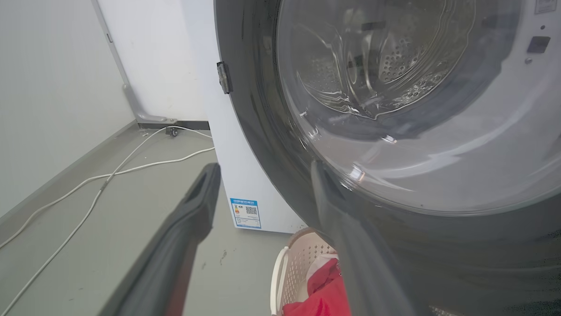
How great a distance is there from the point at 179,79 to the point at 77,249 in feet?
2.437

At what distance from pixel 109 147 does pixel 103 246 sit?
553 millimetres

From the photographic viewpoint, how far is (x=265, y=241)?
620 millimetres

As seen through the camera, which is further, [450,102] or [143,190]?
[143,190]

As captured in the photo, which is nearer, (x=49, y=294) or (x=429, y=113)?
(x=429, y=113)

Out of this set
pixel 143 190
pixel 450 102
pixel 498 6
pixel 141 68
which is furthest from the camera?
pixel 141 68

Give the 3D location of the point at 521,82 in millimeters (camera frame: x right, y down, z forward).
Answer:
(360, -112, 322)

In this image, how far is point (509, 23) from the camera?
0.944 ft

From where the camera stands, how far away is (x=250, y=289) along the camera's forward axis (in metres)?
0.523

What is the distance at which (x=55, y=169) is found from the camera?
0.779 m

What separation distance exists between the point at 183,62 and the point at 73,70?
1.324 feet

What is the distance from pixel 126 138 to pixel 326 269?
3.646ft

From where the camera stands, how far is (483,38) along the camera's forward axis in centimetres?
31.1

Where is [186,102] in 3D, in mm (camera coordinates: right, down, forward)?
(-453, -266, 1088)

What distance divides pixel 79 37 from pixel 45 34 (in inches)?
4.84

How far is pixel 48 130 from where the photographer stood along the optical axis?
74.8cm

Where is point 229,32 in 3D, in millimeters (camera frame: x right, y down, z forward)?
(-71, -172, 305)

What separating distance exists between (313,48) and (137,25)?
0.918m

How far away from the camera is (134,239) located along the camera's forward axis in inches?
25.84

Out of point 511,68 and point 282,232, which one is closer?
point 511,68

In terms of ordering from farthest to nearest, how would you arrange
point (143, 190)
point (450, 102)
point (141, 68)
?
point (141, 68) > point (143, 190) > point (450, 102)

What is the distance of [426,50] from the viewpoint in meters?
0.351

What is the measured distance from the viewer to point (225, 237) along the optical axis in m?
0.638
